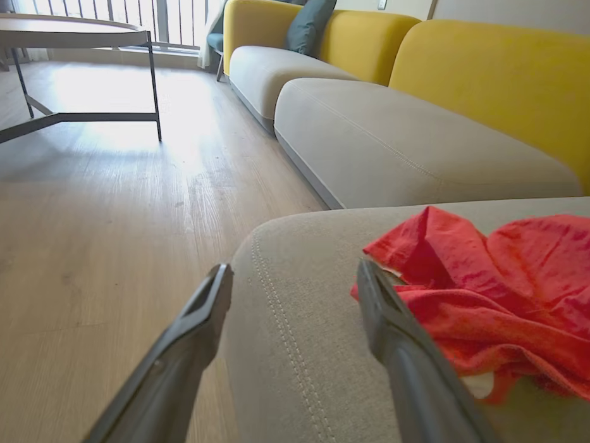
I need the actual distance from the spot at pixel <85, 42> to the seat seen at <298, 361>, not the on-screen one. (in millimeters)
Straight line: 1145 mm.
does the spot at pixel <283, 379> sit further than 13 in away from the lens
No.
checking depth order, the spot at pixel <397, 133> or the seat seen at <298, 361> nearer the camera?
Pretty sure it's the seat seen at <298, 361>.
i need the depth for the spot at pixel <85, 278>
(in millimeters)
Close to 722 mm.
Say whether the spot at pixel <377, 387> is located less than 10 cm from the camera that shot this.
No.
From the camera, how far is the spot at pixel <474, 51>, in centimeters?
Estimated at 109.2 cm.
